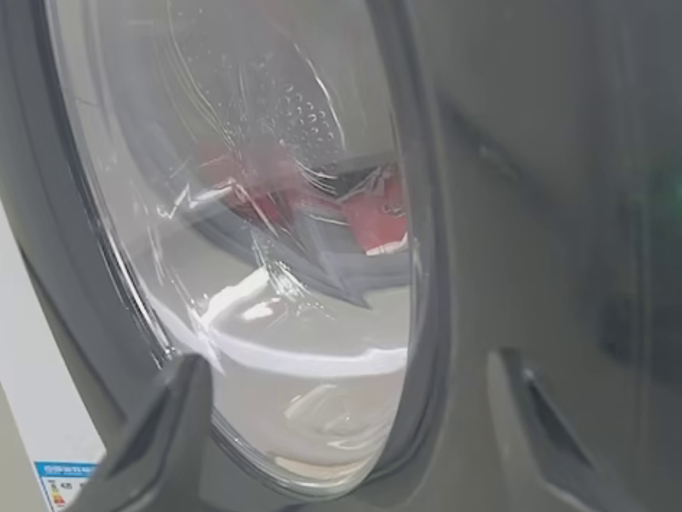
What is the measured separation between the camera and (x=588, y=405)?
0.373ft

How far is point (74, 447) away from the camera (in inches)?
22.36

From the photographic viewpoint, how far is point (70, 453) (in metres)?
0.572

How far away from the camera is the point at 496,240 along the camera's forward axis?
0.115 meters
